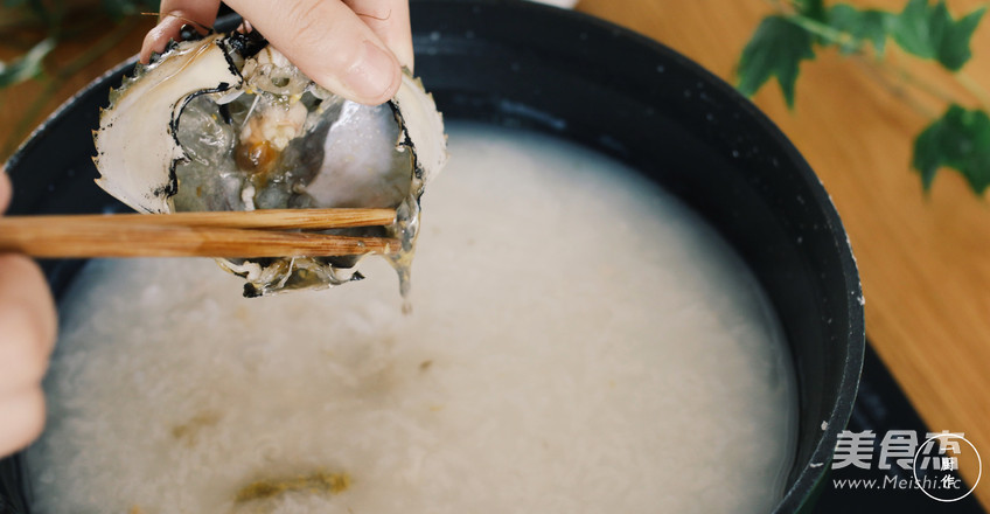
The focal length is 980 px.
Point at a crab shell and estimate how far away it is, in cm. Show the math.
Location: (192, 76)
Edge pixels: (93, 132), (440, 115)
Apparent size = √((440 − 93)² + (132 − 115)²) = 347 px
Real size ≈ 11.3 cm
Distance = focal length × real size ÷ apparent size = 980 × 11.3 ÷ 347 = 31.9 cm
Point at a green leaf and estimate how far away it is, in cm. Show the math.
Location: (774, 56)
Edge pixels: (747, 95), (795, 25)
Apparent size = √((795 − 747)² + (95 − 25)²) = 85 px
Real size ≈ 3.8 cm
Distance = focal length × real size ÷ apparent size = 980 × 3.8 ÷ 85 = 43.8 cm
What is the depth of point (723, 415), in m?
0.399
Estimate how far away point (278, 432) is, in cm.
39.7
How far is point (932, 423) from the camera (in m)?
0.391
